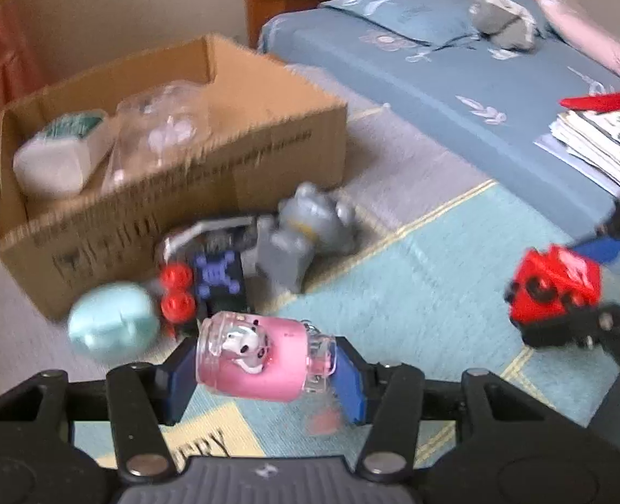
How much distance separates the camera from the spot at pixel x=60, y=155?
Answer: 26.3 centimetres
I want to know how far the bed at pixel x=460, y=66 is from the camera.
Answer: 83.2 centimetres
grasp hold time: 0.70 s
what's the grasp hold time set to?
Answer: The grasp hold time is 0.70 s.
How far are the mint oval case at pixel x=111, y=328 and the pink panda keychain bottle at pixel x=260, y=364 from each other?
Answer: 12.5 centimetres
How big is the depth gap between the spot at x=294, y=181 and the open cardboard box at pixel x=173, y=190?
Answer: 5.8 centimetres
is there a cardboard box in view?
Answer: yes, upper left
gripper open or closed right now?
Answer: closed on an object
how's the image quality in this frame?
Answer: Lighting is decent, but the picture is a bit soft and blurry.
